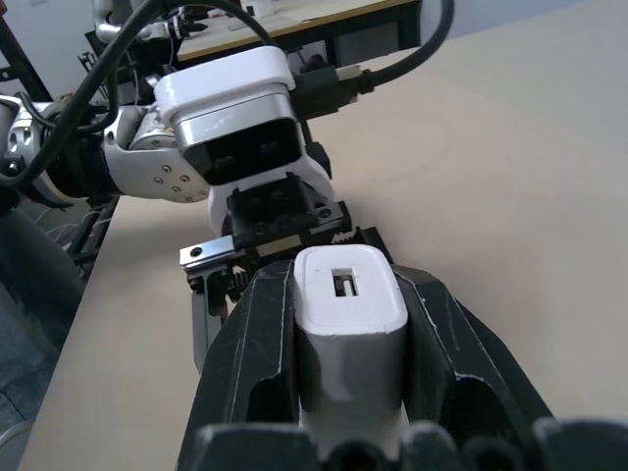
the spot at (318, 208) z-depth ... 17 centimeters
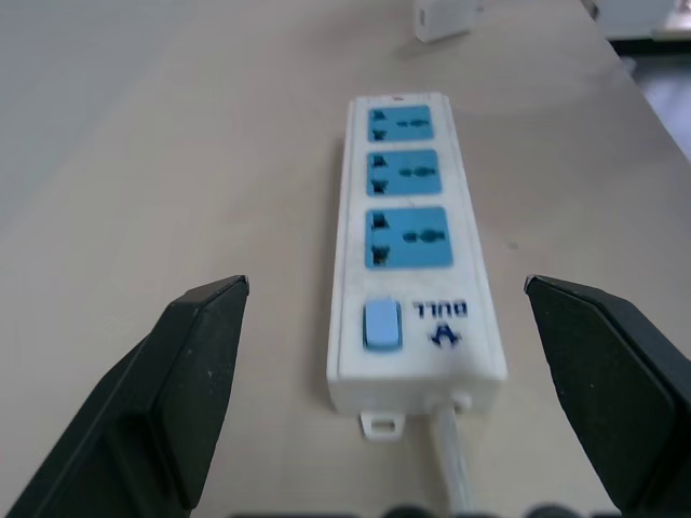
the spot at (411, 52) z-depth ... 34 centimeters
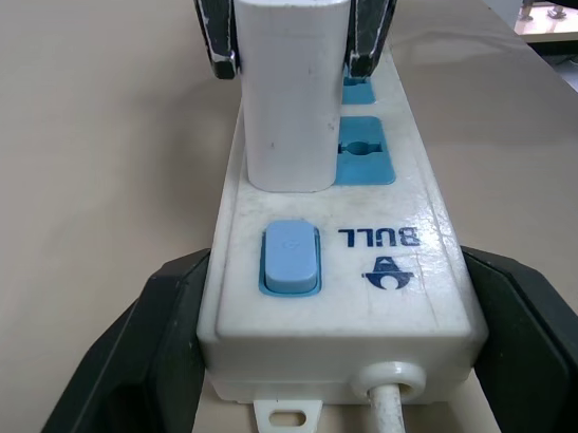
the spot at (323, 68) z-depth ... 8 centimeters
